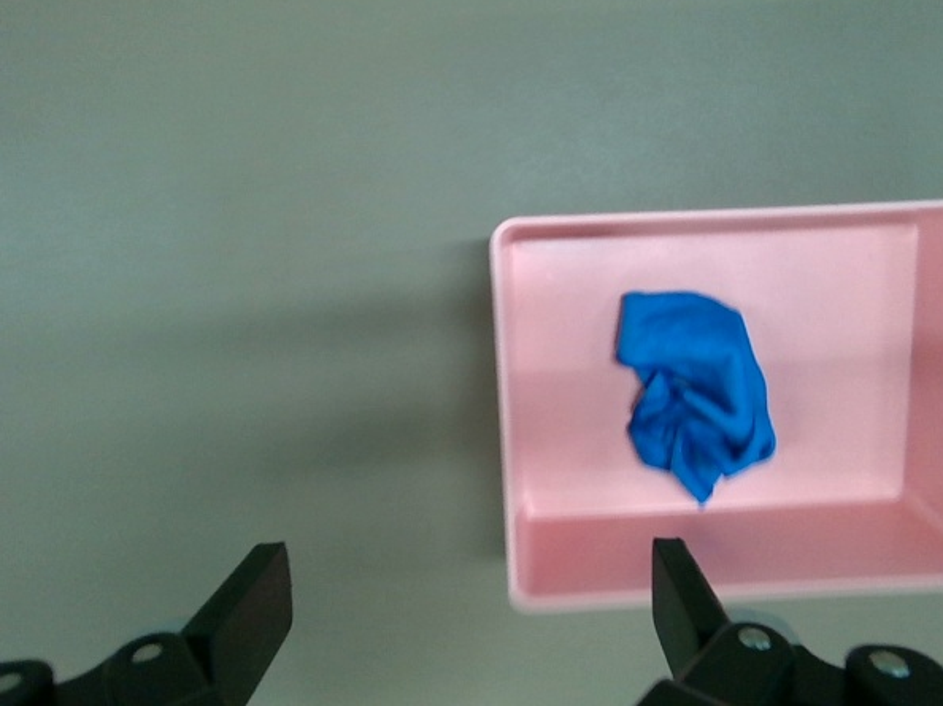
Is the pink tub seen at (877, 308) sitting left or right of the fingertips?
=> right
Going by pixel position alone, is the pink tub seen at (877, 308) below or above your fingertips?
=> above
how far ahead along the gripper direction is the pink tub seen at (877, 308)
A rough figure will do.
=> approximately 28 centimetres
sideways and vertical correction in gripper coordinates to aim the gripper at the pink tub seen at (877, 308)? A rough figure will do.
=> right by 28 centimetres; up by 4 centimetres
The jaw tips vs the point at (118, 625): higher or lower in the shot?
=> higher
